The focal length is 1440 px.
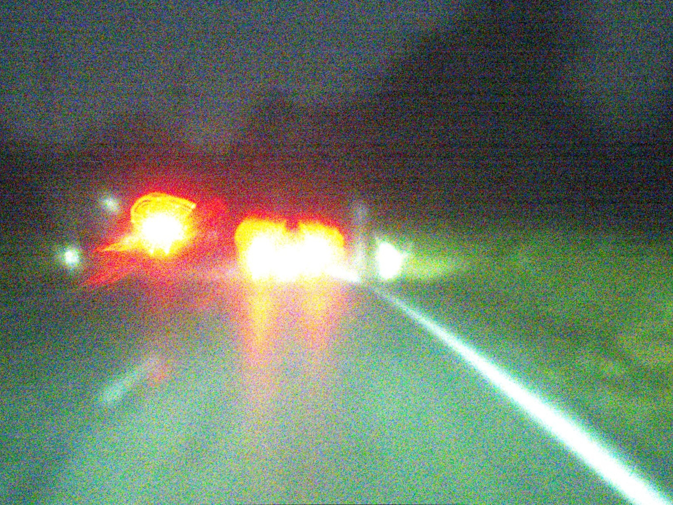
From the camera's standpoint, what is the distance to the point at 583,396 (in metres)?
13.6

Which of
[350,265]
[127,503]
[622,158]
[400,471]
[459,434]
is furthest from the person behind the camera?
[622,158]

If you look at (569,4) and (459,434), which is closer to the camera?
(459,434)

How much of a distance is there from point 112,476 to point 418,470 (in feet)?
6.24

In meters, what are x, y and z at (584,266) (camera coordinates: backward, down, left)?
(-34.62, 0.33, -5.97)

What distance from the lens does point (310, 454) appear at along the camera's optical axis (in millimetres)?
9586

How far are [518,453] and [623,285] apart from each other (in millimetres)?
20679

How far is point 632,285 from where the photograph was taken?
95.7ft

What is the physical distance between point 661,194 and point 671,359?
14318mm

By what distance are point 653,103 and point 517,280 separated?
632 cm

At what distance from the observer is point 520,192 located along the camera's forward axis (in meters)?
47.7

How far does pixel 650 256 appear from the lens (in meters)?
30.2

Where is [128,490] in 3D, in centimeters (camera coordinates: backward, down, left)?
(-821, 135, 118)

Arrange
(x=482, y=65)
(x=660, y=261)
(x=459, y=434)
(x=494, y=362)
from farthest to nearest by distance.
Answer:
(x=482, y=65)
(x=660, y=261)
(x=494, y=362)
(x=459, y=434)

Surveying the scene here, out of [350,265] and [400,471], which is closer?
[400,471]

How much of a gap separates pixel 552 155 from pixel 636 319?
73.2ft

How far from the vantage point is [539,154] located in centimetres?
4666

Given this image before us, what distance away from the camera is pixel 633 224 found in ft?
115

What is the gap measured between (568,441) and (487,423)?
31.3 inches

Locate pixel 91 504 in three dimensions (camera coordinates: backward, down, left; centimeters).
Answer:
(-792, 137, 134)

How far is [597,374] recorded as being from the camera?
51.0ft

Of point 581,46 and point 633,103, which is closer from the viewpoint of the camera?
point 633,103

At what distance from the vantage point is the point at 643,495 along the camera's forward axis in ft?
27.2
